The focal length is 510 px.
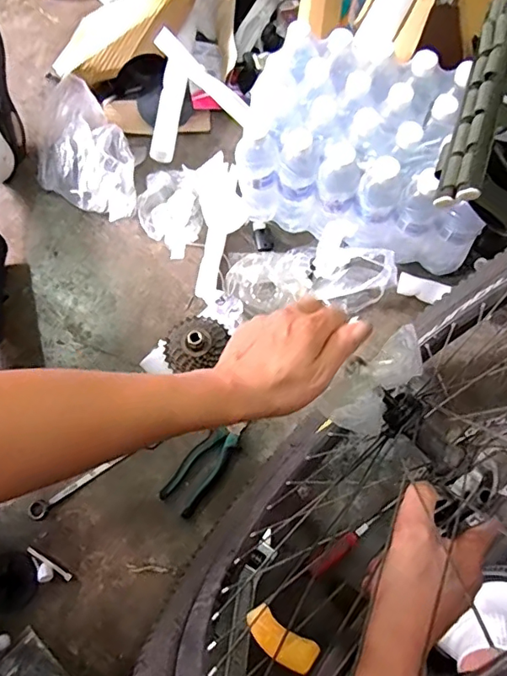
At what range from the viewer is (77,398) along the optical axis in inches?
13.09

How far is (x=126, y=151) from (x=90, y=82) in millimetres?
167

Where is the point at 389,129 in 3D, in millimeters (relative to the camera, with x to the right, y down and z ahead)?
(196, -301, 741)

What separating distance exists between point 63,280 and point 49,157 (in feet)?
0.712

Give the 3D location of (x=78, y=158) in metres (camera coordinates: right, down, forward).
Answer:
(-0.292, -0.301, 0.859)

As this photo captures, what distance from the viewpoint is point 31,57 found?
103.0 cm

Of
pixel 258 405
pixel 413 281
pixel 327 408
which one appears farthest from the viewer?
pixel 413 281

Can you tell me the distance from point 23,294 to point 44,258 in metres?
0.073

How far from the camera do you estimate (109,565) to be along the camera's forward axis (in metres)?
0.725

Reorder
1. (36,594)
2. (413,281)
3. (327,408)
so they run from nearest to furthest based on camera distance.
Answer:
(327,408)
(36,594)
(413,281)

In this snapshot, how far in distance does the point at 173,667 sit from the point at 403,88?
0.735 m

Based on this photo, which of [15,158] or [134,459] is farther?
[15,158]

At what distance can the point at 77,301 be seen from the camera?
86.1cm

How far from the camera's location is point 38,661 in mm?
690

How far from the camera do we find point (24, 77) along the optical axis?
1.014m

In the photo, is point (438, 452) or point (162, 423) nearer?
point (162, 423)

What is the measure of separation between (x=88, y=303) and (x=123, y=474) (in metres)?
0.292

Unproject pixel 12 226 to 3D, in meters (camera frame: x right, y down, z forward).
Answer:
(-0.422, -0.195, 0.899)

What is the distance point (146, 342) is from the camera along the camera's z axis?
33.21 inches

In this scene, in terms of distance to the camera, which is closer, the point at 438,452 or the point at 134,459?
the point at 438,452

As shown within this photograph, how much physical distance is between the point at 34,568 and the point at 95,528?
9.7cm

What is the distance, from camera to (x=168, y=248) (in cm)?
86.7

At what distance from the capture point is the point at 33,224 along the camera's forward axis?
90.2 cm
